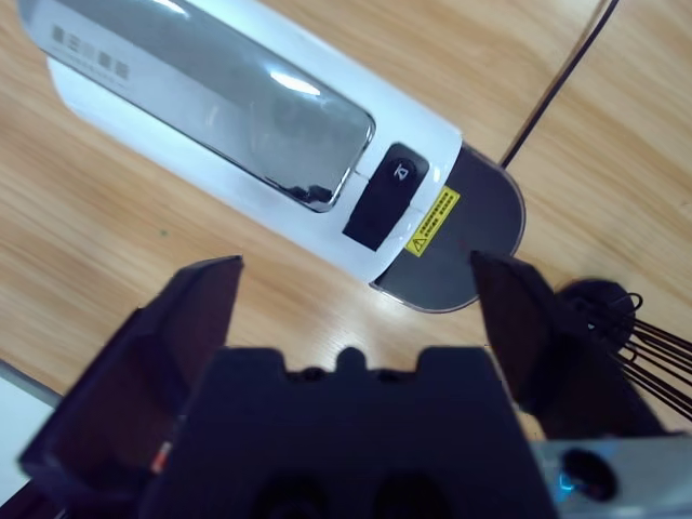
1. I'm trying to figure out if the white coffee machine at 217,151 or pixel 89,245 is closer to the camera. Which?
That would be the white coffee machine at 217,151.
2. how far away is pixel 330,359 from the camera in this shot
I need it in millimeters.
It's about 407 mm away.
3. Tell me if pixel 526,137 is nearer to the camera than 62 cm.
Yes
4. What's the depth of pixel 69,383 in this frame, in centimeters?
41.9 cm, roughly.
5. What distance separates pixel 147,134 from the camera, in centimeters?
15.3 cm, roughly.
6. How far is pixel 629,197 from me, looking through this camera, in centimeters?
Approximately 35.6 cm.
